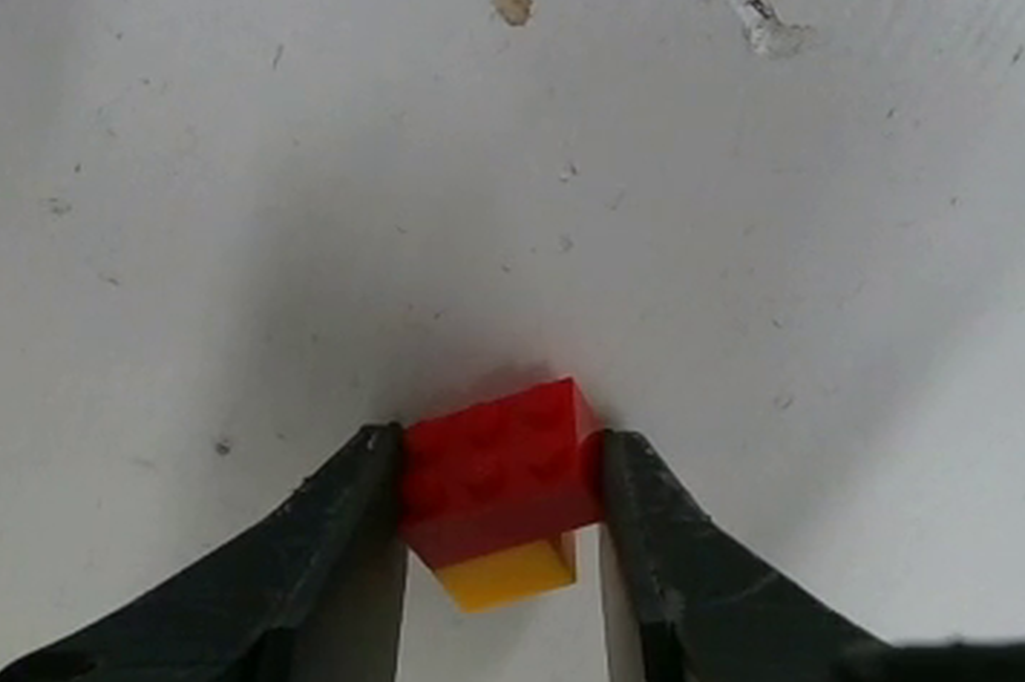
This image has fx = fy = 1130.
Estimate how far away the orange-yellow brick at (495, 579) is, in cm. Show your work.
Actual size: about 1.7 cm
Opposite edges: (450, 593), (574, 556)
Size in pixels = sqrt((574 - 450)^2 + (593 - 556)^2) = 129 px
Depth = focal length * actual size / size in pixels = 1130 * 1.7 / 129 = 14.9 cm
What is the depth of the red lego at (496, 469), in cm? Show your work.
Actual size: about 1.8 cm
Opposite edges: (479, 408), (517, 544)
Size in pixels = sqrt((517 - 479)^2 + (544 - 408)^2) = 141 px
Depth = focal length * actual size / size in pixels = 1130 * 1.8 / 141 = 14.4 cm
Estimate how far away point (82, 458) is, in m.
0.150
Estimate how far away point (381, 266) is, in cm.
13.6
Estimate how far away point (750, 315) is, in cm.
14.0
